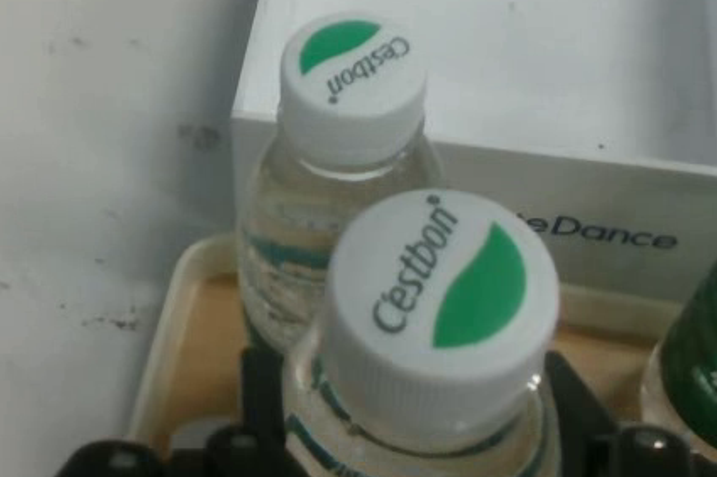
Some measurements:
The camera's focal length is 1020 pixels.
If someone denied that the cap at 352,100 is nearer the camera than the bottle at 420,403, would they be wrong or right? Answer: Right
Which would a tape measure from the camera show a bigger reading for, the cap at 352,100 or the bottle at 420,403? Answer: The cap
